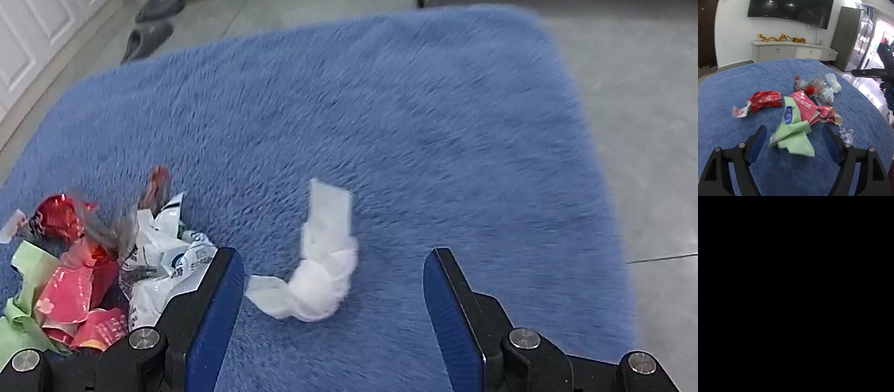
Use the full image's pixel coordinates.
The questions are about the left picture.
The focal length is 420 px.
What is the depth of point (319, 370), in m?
0.182
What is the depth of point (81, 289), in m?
0.214
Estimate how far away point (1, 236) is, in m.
0.268
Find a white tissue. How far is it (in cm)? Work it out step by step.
Location: (324, 278)
Edge pixels: (280, 318), (352, 197)
Size in the image = √((352 - 280)² + (318 - 197)²) = 141 px
Physical size ≈ 7.0 cm
Distance = focal length · physical size / size in the image = 420 · 7.0 / 141 = 20.9 cm
